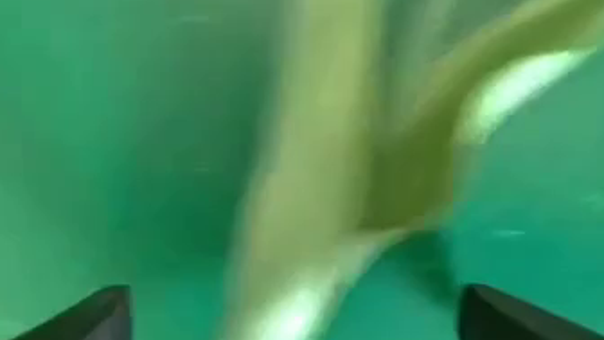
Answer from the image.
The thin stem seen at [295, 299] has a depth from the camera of 4.2in.
